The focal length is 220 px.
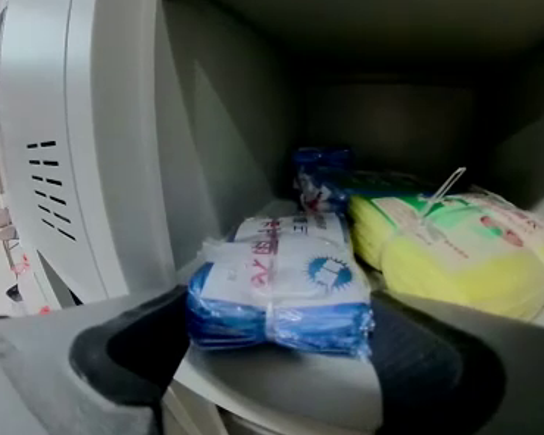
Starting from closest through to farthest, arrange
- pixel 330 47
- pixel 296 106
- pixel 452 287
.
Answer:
1. pixel 452 287
2. pixel 330 47
3. pixel 296 106

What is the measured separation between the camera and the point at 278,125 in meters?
0.30

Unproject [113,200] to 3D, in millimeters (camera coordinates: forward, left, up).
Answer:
(82, 67, 5)

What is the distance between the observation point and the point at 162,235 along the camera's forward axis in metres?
0.10

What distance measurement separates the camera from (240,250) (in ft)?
0.36

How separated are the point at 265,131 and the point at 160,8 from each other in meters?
0.18

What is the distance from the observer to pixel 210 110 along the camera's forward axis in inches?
6.45

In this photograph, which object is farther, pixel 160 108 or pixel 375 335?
pixel 160 108

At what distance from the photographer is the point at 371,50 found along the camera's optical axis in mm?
229

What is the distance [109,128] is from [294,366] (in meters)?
0.13

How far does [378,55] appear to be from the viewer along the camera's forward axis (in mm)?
243

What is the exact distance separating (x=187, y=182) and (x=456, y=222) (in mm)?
184

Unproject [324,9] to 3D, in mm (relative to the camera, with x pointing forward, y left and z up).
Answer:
(133, -44, 170)

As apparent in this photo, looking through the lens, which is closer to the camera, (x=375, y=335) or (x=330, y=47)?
(x=375, y=335)

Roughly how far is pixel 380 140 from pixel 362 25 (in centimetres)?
26.1

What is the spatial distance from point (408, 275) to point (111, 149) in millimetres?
153

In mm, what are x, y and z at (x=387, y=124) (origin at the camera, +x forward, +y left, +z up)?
(368, -221, 172)

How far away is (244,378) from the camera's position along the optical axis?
0.09m

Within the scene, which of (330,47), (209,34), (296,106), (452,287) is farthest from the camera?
(296,106)

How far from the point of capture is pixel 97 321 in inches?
2.11

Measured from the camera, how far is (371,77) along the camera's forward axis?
1.126 feet

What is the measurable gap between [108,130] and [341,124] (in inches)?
16.44

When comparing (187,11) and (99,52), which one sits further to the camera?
(187,11)
